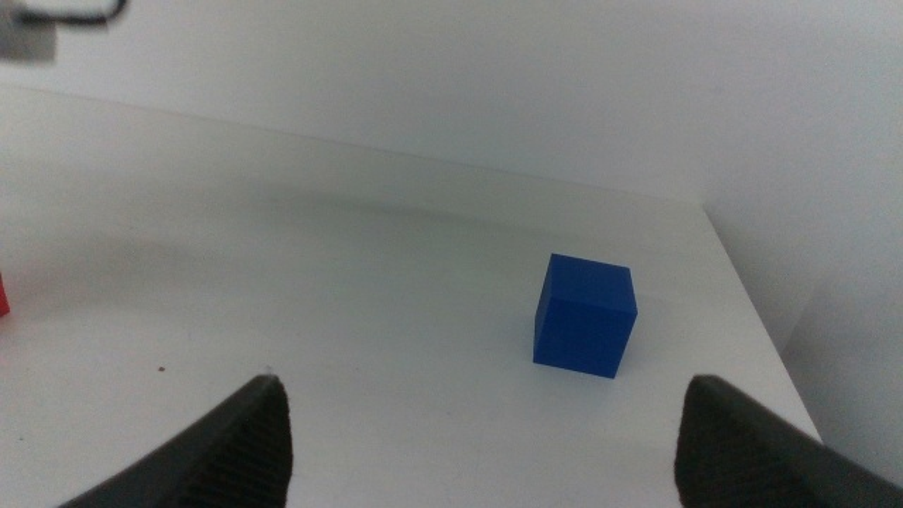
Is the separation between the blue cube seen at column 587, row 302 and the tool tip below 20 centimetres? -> no
